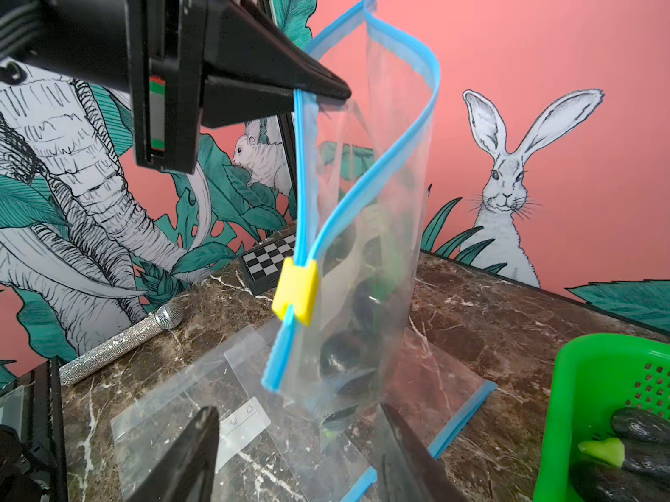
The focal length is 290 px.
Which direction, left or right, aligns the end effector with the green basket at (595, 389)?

right

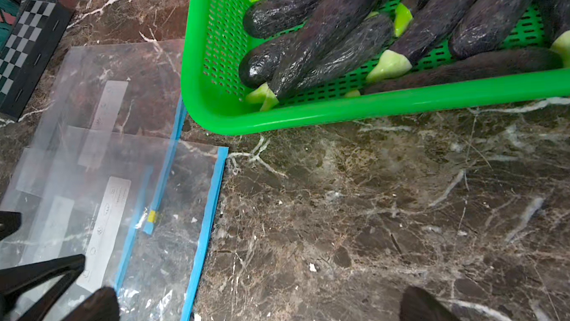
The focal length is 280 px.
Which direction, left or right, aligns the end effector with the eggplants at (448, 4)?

right

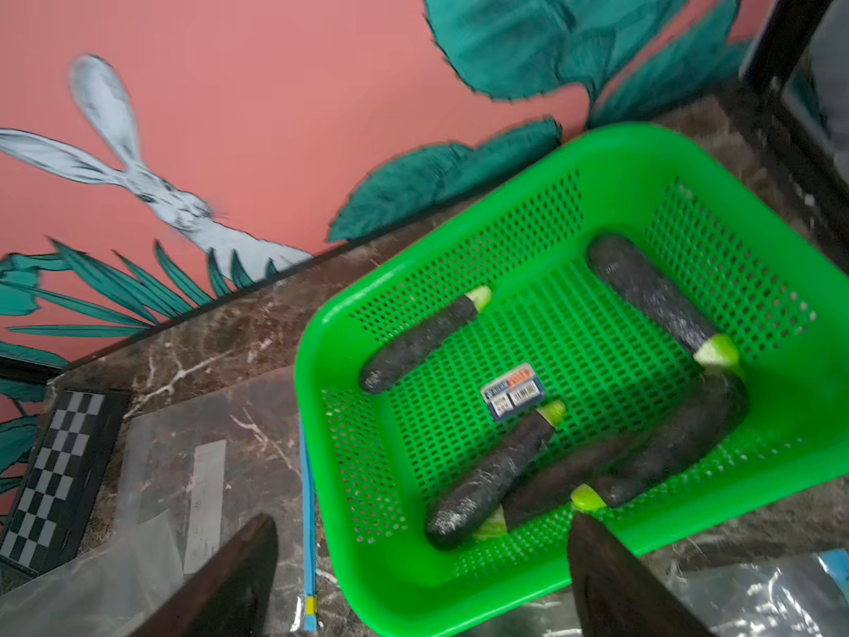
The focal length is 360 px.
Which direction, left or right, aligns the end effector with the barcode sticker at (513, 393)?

right

